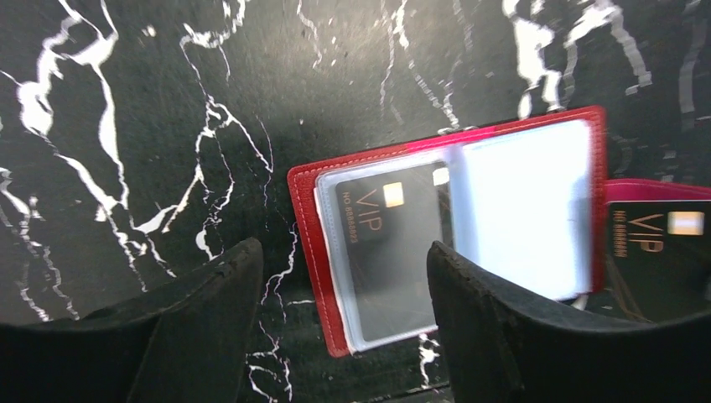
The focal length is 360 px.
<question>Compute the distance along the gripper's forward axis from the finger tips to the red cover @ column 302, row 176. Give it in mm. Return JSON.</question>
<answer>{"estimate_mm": 35}</answer>
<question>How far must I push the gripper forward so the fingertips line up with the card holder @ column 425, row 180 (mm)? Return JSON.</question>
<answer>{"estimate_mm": 36}</answer>
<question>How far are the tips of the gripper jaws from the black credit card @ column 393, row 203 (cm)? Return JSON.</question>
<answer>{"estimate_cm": 3.6}</answer>
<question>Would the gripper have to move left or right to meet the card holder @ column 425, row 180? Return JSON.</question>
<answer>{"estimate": "right"}</answer>
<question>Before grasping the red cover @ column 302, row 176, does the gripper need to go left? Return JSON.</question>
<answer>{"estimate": true}</answer>
